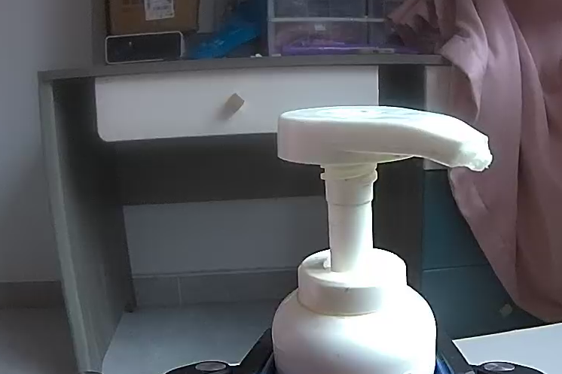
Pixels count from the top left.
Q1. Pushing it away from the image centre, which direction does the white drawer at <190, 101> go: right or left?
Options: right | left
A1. left

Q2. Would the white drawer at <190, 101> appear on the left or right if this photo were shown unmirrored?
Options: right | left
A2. left

